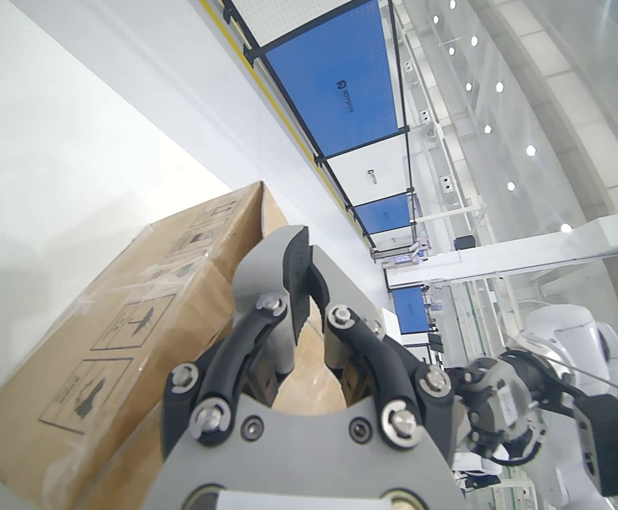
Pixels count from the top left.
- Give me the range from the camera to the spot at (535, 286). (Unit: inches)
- It's roughly 217.8 in from the lens.
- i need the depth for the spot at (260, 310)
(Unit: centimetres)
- It's about 8.9 cm away.
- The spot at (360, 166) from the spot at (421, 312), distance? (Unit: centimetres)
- I'd say 360.1 cm.
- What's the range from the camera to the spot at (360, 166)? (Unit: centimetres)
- Close to 337.7 cm.
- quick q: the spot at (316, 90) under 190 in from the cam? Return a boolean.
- true
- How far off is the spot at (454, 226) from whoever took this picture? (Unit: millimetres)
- Around 5865 mm.
